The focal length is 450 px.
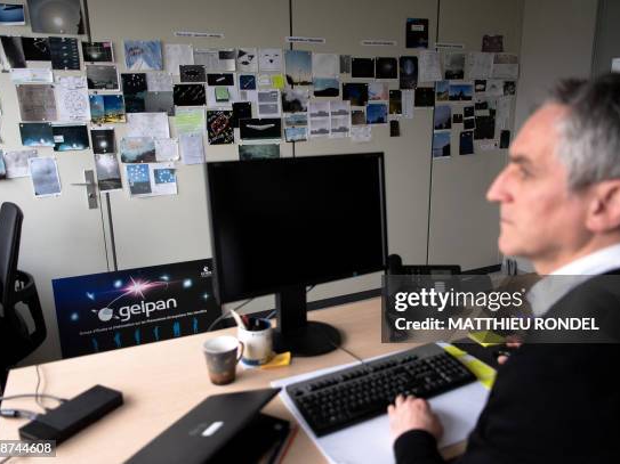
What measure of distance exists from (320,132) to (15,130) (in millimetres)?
1865

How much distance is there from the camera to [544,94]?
80 centimetres

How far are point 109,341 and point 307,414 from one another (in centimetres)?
183

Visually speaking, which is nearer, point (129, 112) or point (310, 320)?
point (310, 320)

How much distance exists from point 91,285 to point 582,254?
2.31 metres

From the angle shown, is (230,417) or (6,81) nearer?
(230,417)

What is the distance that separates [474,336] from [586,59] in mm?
3013

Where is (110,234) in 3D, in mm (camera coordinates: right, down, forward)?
(-1231, 14, 2806)

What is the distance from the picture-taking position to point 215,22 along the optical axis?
2.83 meters

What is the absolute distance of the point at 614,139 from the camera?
0.70 meters

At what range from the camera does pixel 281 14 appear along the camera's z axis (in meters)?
2.99

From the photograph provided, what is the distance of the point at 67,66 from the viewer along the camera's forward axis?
255cm

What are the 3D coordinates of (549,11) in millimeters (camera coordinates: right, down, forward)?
(1941, -1783, 3614)

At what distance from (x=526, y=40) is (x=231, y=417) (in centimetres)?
406

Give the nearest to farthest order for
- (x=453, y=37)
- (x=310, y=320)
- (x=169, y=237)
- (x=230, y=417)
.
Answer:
(x=230, y=417) → (x=310, y=320) → (x=169, y=237) → (x=453, y=37)

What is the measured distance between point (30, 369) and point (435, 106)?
129 inches

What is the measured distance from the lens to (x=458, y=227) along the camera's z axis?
395 centimetres

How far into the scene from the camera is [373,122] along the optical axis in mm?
3425

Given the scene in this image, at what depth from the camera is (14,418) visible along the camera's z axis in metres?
1.05

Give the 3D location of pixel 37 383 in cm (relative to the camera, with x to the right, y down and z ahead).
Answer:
(-71, 40, 119)

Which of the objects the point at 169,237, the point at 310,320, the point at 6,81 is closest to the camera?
the point at 310,320

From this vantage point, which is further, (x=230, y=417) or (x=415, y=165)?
(x=415, y=165)

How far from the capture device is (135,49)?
267 centimetres
